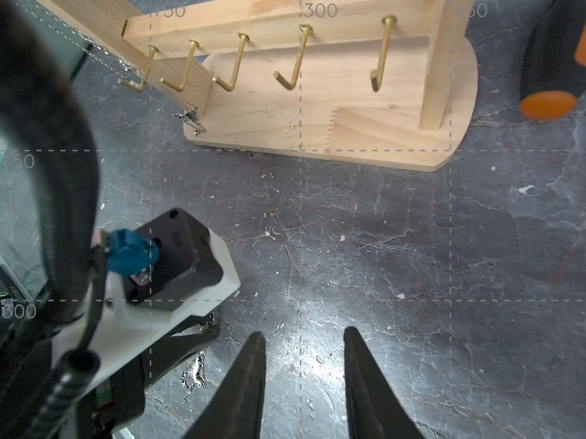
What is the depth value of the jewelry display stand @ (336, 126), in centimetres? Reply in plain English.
Close to 19 centimeters.
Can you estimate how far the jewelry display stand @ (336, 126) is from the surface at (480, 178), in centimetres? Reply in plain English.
Roughly 10 centimeters.
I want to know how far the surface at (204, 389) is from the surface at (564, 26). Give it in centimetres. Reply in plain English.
Approximately 33 centimeters.
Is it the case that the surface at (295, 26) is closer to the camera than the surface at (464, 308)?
Yes
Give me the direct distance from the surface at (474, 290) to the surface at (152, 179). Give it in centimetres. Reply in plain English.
approx 31 centimeters
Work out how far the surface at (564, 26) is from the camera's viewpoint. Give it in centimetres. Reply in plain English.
It's about 12 centimeters away.
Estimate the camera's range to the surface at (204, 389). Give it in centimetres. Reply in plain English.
About 22 centimeters from the camera.
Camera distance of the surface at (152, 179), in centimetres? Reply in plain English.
I'd estimate 28 centimeters.
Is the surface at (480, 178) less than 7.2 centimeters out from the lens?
No
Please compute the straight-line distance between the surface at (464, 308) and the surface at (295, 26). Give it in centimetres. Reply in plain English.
roughly 18 centimeters
